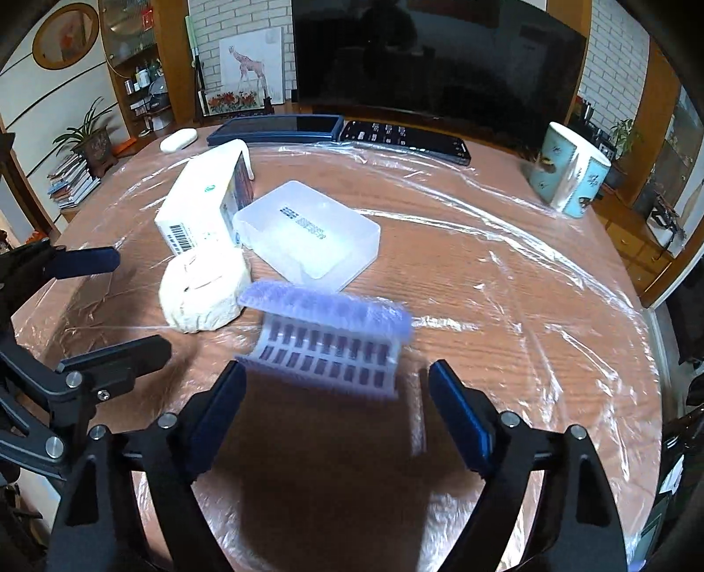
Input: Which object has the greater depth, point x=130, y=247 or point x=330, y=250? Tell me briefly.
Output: The farther one is point x=130, y=247.
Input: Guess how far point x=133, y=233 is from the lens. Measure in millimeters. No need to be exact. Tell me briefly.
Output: The camera is 193 mm from point x=133, y=233.
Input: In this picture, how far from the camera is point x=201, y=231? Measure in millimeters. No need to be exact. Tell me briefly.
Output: The camera is 144 mm from point x=201, y=231.
